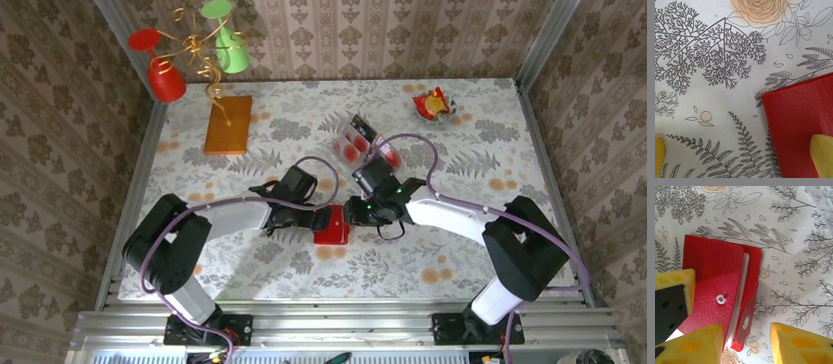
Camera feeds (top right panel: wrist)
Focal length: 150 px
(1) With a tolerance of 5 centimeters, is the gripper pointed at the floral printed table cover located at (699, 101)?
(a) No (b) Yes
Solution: b
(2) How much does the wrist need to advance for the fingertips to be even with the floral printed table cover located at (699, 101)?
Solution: 1.5 centimeters.
